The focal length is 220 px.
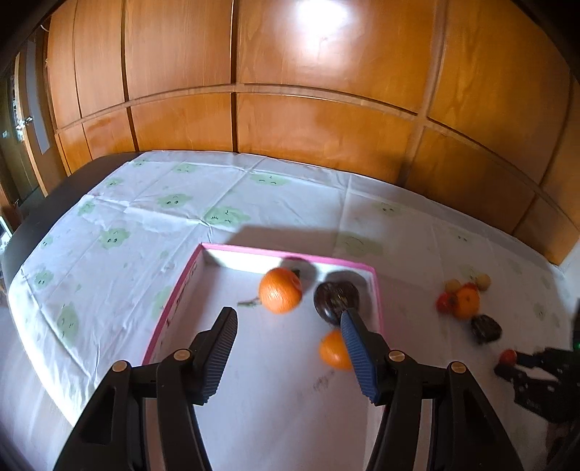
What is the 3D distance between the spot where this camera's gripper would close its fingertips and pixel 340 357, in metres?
0.065

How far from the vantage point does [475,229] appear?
348 mm

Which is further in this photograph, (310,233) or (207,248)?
(310,233)

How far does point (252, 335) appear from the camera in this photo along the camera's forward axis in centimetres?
18.8

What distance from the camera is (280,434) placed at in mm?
130

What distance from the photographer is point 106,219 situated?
0.961ft

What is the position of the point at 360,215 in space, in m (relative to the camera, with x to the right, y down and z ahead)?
(0.110, -0.057, 0.325)

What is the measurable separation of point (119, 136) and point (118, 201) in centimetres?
41.0

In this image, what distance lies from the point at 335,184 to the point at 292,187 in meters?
0.082

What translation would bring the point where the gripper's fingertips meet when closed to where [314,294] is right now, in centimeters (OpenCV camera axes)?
(2.5, 0.5, 7.6)

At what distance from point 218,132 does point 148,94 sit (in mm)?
259

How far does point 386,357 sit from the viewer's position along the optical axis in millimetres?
72

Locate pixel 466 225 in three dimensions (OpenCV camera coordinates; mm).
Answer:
(372, -57, 352)

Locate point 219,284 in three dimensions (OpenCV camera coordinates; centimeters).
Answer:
(-7.2, 3.3, 22.1)

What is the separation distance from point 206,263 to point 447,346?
289mm

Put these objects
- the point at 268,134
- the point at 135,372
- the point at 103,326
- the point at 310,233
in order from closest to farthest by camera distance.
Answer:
1. the point at 135,372
2. the point at 103,326
3. the point at 310,233
4. the point at 268,134

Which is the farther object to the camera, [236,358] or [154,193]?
[154,193]

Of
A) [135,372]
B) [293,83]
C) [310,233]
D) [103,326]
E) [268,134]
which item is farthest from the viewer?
[268,134]

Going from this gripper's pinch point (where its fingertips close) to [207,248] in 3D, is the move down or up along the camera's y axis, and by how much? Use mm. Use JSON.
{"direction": "up", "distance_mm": 39}

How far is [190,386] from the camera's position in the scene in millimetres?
61

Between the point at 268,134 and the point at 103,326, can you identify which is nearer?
the point at 103,326

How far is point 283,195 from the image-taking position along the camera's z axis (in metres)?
0.343

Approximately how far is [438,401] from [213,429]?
6.20 inches

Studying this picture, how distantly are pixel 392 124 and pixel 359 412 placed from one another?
1.469 ft

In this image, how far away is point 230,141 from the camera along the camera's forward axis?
46.1 centimetres

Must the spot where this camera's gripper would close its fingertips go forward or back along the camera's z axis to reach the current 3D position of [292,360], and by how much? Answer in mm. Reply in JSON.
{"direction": "forward", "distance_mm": 44}

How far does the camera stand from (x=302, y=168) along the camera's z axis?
16.27 inches
